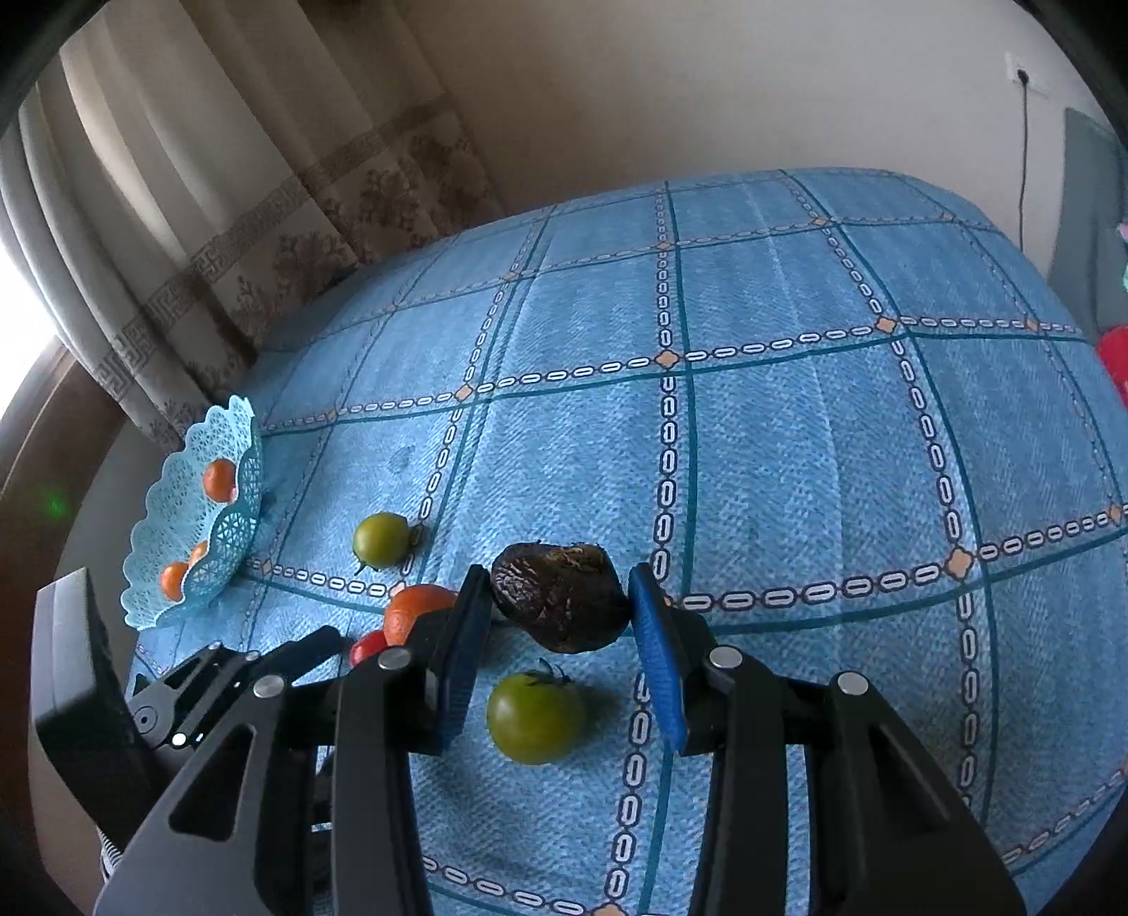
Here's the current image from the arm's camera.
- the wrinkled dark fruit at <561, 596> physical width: 3.5 cm
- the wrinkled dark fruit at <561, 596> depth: 10.4 cm
